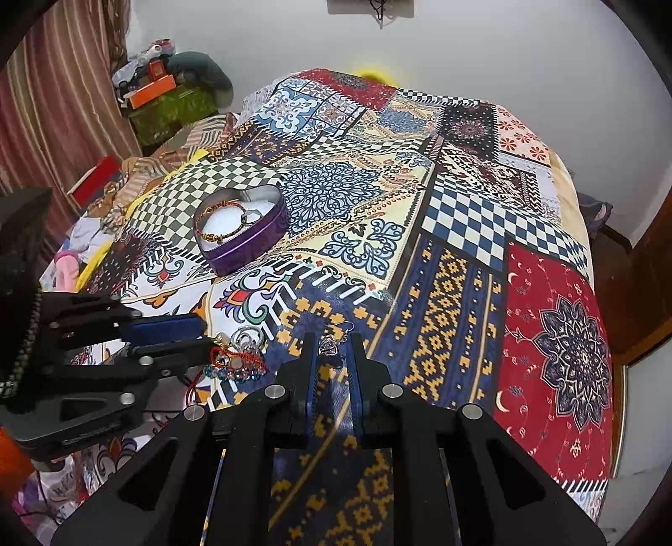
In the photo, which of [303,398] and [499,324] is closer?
[303,398]

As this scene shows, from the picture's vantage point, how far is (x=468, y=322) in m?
0.160

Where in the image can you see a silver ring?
(251, 217)

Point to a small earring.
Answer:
(330, 345)

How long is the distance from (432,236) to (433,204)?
0.118 ft

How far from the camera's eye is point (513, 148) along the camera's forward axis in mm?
395

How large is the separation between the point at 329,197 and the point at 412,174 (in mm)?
95

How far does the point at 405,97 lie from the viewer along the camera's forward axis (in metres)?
0.564

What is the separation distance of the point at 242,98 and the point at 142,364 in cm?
175.3

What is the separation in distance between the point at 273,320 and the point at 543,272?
24.1 cm

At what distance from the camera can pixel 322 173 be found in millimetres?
292

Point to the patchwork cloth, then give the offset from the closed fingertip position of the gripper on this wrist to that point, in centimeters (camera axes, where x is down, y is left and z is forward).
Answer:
[462,209], offset (-10.0, -12.6, 8.5)

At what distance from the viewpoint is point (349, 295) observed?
0.172 meters

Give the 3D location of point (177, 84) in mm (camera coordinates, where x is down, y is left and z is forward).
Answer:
(-1103, 856, 984)

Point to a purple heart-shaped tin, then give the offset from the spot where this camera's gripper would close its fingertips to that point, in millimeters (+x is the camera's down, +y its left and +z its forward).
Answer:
(251, 248), offset (-63, 69, 100)

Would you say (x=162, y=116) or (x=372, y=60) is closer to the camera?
(x=372, y=60)

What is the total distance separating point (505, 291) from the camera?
175 millimetres

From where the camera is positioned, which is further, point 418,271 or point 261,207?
point 261,207

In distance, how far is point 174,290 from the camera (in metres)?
0.224

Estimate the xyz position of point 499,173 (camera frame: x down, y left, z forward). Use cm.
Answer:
(-19.0, -31.4, 36.8)

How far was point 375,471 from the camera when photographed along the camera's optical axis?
94 millimetres

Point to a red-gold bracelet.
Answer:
(219, 222)
